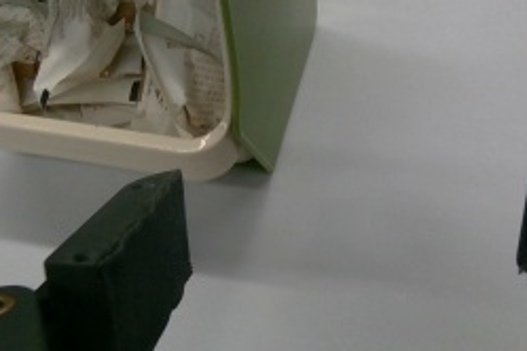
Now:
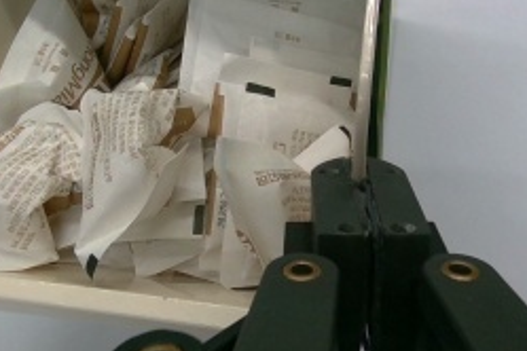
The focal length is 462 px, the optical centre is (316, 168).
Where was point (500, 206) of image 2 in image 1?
[381, 216]
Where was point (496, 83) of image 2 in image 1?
[401, 96]
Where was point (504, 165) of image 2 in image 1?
[393, 177]
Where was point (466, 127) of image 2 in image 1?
[365, 139]
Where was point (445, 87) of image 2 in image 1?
[353, 98]
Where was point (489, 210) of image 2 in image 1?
[371, 219]
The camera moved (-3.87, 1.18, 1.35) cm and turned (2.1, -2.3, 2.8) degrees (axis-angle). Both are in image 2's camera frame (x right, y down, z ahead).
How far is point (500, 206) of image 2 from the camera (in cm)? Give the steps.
In image 1: (381, 216)
Lens distortion: small
Without the rotation = (381, 216) rotated by (-2.1, 2.3, -2.8) degrees = (403, 230)
Parallax in x = 403 − 500 = -97 px
Pixels from centre = 403 − 316 = 87 px
Depth = (focal length × move right − pixels from centre × move ahead) ÷ parallax = (462 × (-3.87) − 87 × 1.35) ÷ (-97) = (-1787.94 − 117.45) ÷ (-97) = -1905.39 ÷ (-97) = 19.6 cm
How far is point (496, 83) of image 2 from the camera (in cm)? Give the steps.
In image 1: (401, 96)
Lens distortion: small
Without the rotation = (401, 96) rotated by (-2.1, 2.3, -2.8) degrees = (417, 108)
Parallax in x = 417 − 496 = -79 px
Pixels from centre = 417 − 316 = 101 px
Depth = (focal length × move right − pixels from centre × move ahead) ÷ parallax = (462 × (-3.87) − 101 × 1.35) ÷ (-79) = (-1787.94 − 136.35) ÷ (-79) = -1924.29 ÷ (-79) = 24.4 cm
